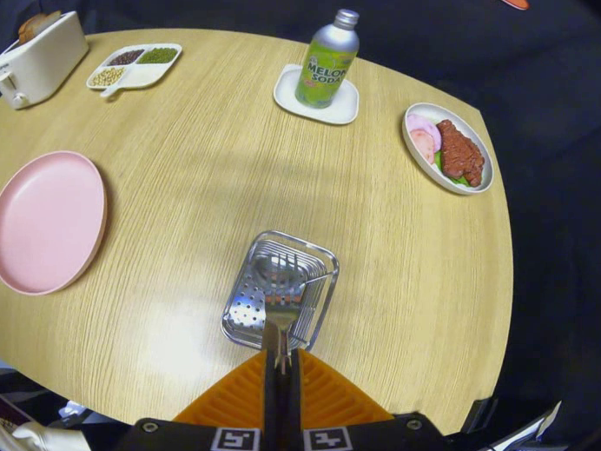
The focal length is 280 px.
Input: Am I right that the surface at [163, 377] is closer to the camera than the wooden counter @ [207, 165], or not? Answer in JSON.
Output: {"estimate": true}
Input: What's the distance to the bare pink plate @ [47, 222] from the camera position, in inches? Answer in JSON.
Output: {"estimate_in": 10.1}
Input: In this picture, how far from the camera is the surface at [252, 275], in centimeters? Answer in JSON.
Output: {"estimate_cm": 28.8}
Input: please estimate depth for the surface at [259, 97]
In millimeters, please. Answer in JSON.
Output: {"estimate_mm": 408}
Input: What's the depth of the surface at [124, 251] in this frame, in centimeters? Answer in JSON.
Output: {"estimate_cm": 27.9}
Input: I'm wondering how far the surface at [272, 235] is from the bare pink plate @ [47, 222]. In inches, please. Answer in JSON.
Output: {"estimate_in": 11.8}
